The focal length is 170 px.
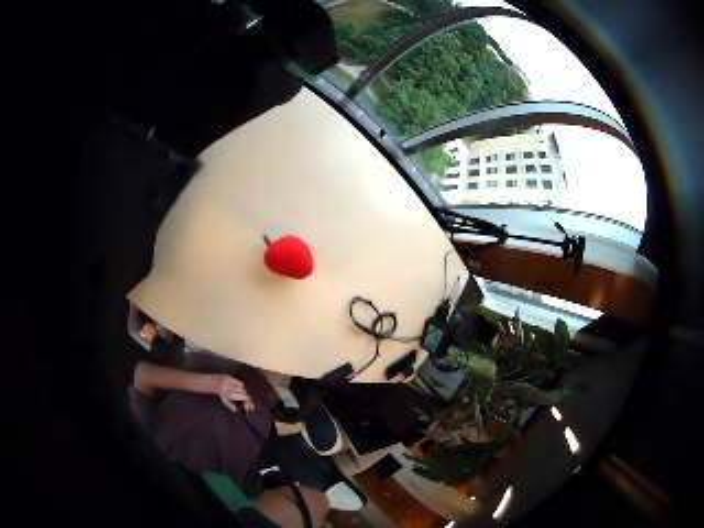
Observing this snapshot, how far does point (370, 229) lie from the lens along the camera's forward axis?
410 mm

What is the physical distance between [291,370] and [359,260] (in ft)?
1.076

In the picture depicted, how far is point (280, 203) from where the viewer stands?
0.952ft

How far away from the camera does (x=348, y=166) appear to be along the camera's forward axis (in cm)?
35.9

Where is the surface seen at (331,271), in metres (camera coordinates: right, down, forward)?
(-0.060, 0.040, 0.374)

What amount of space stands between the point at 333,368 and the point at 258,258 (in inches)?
13.78

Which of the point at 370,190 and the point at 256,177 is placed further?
the point at 370,190

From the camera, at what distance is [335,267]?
37.7 centimetres

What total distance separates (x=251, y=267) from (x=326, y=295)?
6.91 inches

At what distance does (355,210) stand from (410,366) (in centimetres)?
62.2

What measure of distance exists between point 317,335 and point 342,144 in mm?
460

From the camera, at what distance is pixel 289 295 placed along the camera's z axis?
0.331 meters

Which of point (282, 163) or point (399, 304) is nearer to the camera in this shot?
point (282, 163)

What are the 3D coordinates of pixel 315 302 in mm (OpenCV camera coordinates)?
(-95, 110, 364)

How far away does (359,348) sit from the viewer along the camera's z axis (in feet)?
1.445

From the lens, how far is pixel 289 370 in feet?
1.109

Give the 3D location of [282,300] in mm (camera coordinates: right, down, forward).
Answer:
(-157, 97, 324)

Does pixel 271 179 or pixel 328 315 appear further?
pixel 328 315

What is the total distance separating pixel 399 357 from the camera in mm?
566

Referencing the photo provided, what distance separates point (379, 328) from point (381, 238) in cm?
26.6

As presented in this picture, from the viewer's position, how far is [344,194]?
0.363 meters
